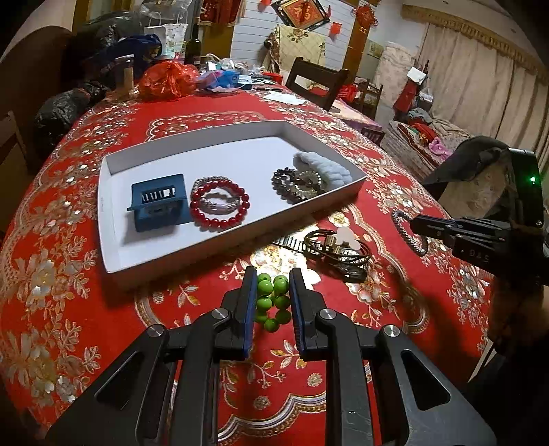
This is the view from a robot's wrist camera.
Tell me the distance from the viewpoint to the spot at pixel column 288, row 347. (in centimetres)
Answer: 14.8 centimeters
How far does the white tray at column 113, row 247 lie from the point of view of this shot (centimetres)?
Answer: 16.5 centimeters
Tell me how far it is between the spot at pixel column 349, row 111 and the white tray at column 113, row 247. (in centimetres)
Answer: 252.3 centimeters
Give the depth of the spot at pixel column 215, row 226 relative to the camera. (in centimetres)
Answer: 21.1 centimeters
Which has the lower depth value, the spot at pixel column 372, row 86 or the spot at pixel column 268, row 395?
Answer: The spot at pixel column 268, row 395
